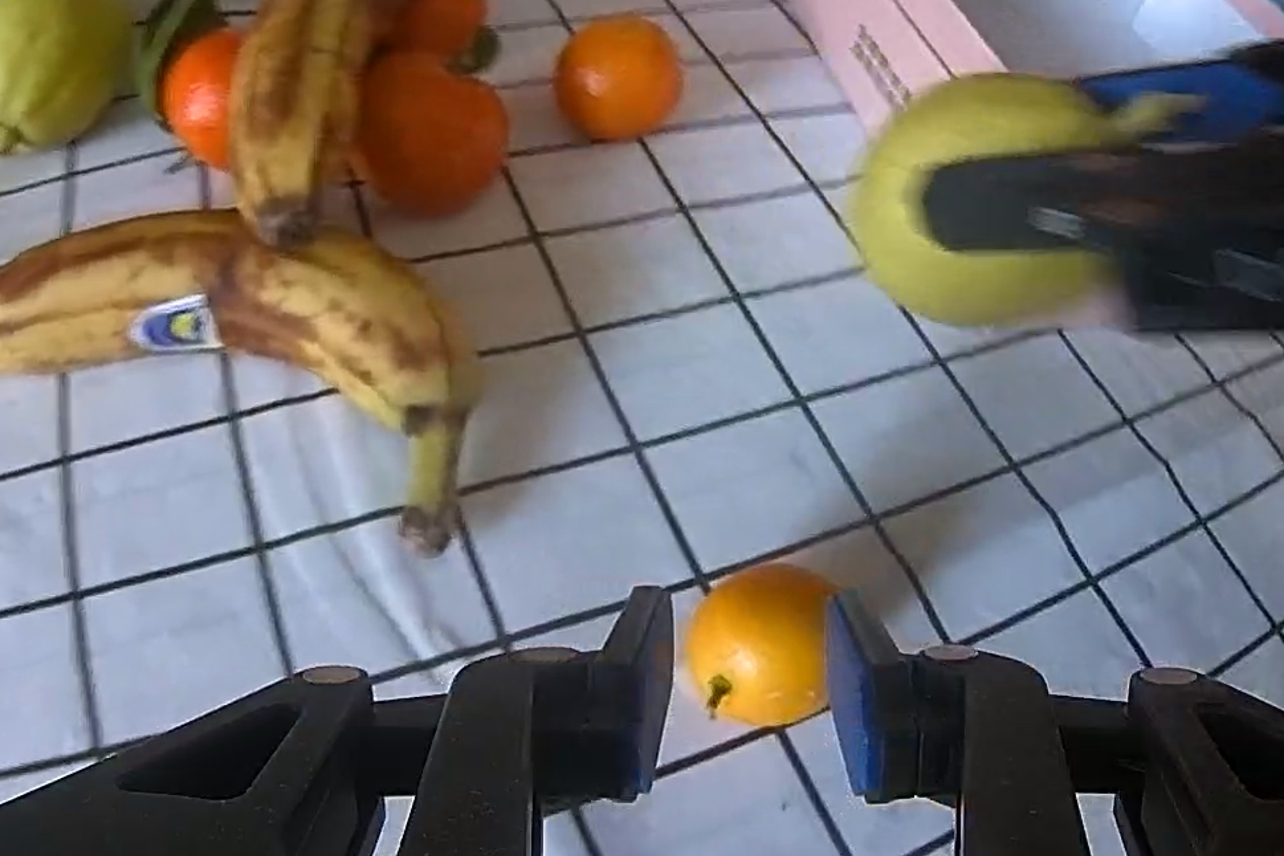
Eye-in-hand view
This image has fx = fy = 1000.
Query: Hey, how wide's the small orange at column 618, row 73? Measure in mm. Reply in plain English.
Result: About 41 millimetres.
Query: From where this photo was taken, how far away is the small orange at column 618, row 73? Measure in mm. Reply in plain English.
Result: That's 300 millimetres.
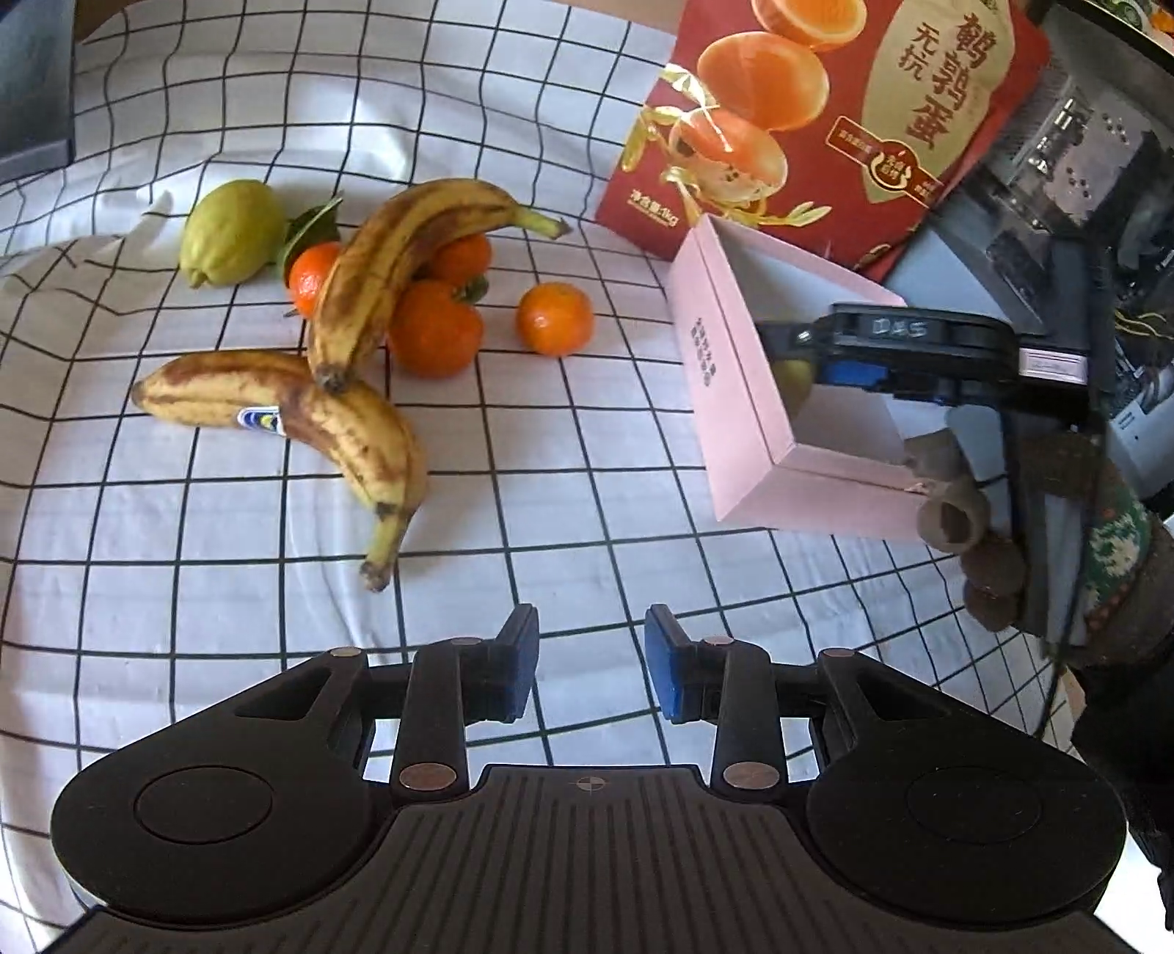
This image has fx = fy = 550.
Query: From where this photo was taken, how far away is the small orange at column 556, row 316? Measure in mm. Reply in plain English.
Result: That's 279 millimetres.
